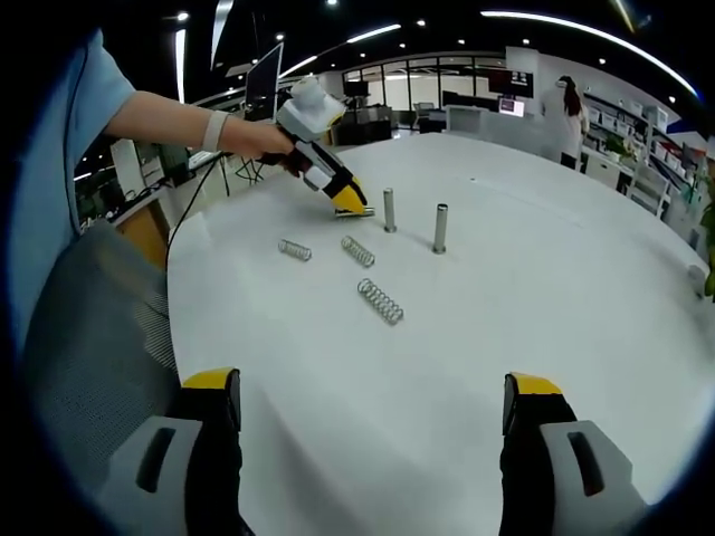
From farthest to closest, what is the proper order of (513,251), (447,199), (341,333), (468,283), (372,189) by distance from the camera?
(372,189) > (447,199) > (513,251) > (468,283) > (341,333)

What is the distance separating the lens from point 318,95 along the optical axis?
22.1 cm

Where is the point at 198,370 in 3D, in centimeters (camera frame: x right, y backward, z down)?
(-16.1, -17.2, 9.2)

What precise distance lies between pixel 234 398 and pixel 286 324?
0.143 metres

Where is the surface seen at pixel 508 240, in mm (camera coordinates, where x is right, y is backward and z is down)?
(191, -276, -45)

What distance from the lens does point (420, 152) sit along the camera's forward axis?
656 millimetres

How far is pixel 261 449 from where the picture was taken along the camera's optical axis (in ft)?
0.400

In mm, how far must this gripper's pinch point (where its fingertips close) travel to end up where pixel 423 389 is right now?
50

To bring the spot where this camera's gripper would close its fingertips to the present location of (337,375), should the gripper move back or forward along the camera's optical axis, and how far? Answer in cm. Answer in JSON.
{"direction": "forward", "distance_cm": 4.3}

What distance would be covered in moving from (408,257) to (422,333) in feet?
0.338

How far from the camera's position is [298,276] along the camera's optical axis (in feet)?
0.855

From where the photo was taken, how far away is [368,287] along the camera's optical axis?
0.224 metres

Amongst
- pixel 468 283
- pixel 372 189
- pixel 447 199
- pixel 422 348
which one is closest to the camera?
pixel 422 348

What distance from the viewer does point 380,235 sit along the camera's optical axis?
0.309 metres

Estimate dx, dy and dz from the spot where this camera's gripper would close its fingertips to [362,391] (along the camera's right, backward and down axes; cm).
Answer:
(-0.7, -3.1, 2.3)

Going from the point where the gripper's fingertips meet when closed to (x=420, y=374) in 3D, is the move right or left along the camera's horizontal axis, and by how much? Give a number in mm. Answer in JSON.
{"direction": "right", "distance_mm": 36}

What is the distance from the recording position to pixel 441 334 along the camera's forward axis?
186mm

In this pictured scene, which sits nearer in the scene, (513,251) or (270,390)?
(270,390)

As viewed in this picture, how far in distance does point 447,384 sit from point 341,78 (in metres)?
7.111

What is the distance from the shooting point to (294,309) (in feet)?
0.733

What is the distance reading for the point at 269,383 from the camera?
0.164 metres

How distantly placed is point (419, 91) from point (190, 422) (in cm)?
660.8

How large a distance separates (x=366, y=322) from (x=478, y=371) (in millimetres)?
103

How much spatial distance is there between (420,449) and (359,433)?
0.138 feet

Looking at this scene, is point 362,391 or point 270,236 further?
point 270,236

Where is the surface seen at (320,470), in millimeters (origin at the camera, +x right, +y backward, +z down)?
(-30, -112, 127)

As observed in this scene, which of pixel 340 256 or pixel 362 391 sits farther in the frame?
pixel 340 256
